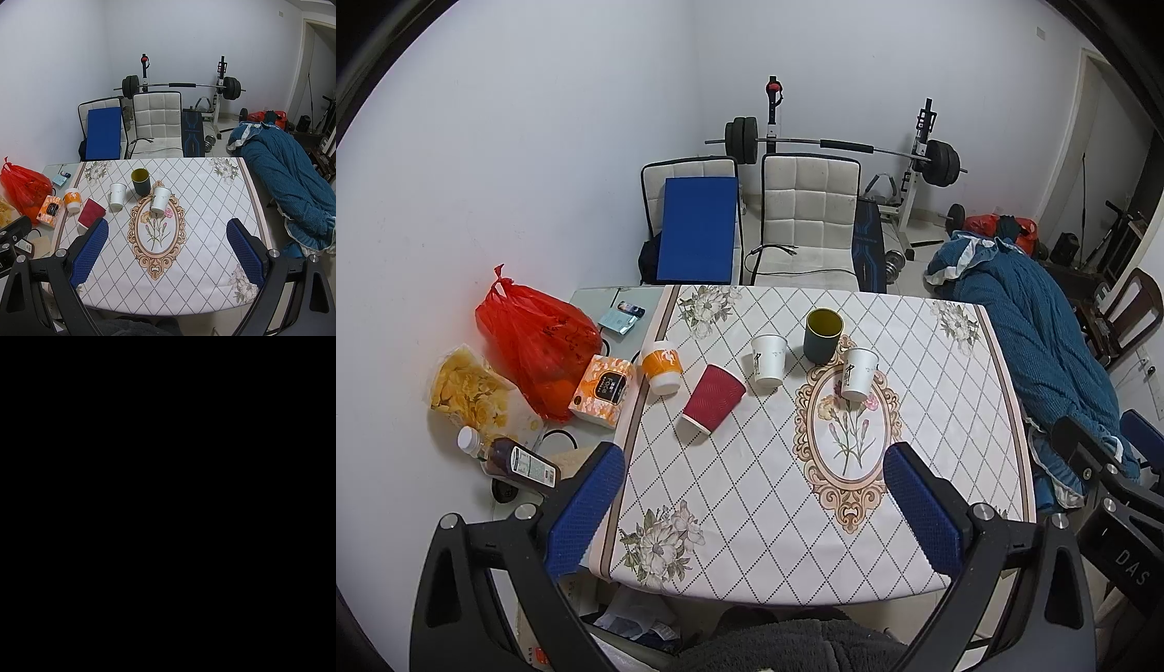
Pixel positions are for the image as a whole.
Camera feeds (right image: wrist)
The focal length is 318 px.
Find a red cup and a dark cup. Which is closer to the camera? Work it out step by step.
Red cup: pixel (713, 396), depth ~ 52.8 cm
Dark cup: pixel (824, 334), depth ~ 60.4 cm
Comparison: 52.8 < 60.4
Closer: red cup
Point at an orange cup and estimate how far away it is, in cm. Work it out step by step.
Position in the image: (661, 368)
Opposite edges: (652, 346), (674, 394)
Size in the image = sqrt((674 - 652)**2 + (394 - 346)**2) = 53 px
Real size ~ 10.0 cm
Distance from the camera = focal length * real size / size in the image = 318 * 10.0 / 53 = 60.0 cm
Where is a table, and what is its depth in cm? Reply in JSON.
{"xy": [854, 542], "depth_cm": 42.6}
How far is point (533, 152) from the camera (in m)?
0.488
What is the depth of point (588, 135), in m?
0.678
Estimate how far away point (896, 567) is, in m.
0.391
